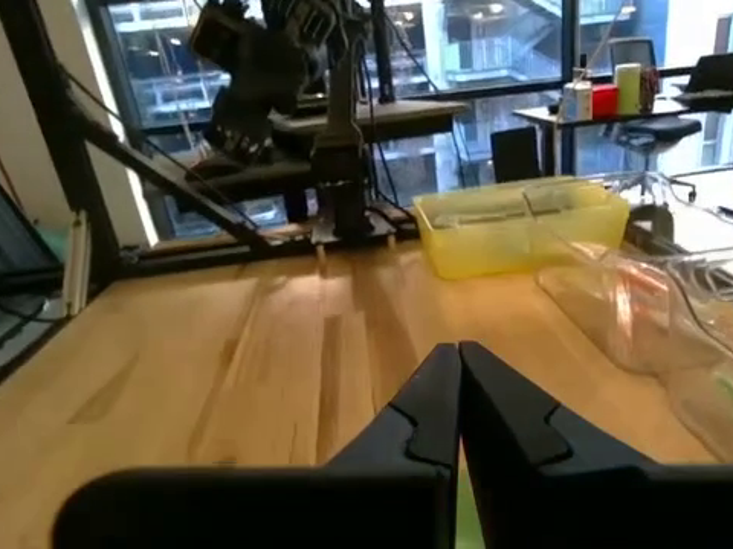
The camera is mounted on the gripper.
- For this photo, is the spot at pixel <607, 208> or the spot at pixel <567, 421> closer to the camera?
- The spot at pixel <567, 421> is the nearer one.
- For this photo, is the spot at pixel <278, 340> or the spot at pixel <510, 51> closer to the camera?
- The spot at pixel <278, 340> is the nearer one.
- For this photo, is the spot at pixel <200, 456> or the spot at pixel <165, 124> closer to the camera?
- The spot at pixel <200, 456> is the nearer one.
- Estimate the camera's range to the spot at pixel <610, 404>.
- It's roughly 34.9 cm from the lens.
